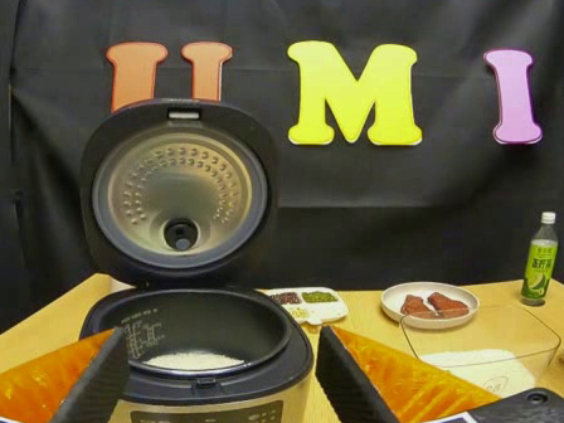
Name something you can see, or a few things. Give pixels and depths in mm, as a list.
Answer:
- green bottle (539,259): 719 mm
- plate (429,305): 765 mm
- rice cooker (198,377): 301 mm

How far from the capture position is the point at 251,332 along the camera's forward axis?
46.1 centimetres

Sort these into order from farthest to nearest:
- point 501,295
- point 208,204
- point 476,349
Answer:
point 501,295 > point 476,349 > point 208,204

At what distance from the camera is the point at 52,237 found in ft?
3.051

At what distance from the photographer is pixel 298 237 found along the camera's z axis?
1013 mm

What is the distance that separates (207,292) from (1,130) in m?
0.783

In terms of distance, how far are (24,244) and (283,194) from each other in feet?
2.326

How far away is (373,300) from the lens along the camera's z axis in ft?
2.741

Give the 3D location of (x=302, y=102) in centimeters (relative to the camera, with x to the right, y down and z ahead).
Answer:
(5.6, -30.9, 97.8)

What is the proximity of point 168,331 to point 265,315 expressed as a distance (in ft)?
0.412

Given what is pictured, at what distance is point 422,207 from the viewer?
1.022 metres

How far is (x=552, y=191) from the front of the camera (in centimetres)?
100.1

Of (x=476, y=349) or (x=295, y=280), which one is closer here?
(x=476, y=349)

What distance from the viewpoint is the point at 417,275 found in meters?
1.058

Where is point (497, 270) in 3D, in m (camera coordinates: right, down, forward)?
(0.635, 0.213, 1.052)

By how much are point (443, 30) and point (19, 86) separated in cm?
118.0

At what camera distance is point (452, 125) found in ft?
3.263

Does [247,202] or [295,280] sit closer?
[247,202]
